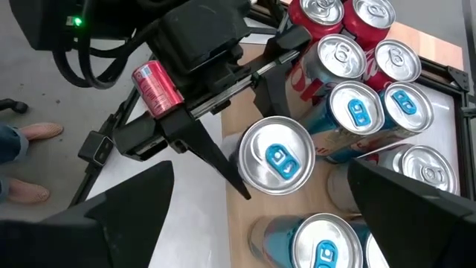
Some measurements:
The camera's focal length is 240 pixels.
Align with the can at pixel [276, 157]: left or right?
A: right
B: left
A
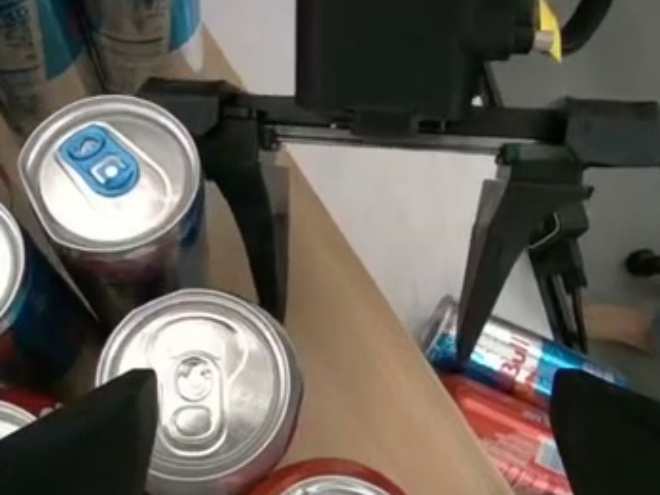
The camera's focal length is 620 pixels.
Align with the can tops at pixel [192, 385]: left or right?
A: right
B: left
B
